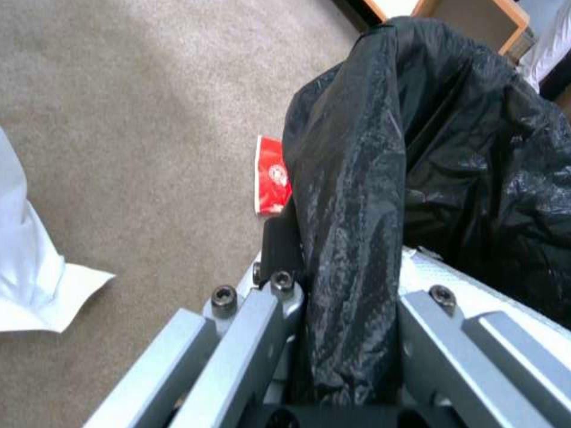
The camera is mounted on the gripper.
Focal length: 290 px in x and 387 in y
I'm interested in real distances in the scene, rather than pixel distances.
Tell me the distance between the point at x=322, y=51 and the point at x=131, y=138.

approx 75.8 cm

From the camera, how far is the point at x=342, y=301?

8.2 cm from the camera.

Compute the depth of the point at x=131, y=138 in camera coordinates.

The camera is 54.4 cm from the point at x=131, y=138.

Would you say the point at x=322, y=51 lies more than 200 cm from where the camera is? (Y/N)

N

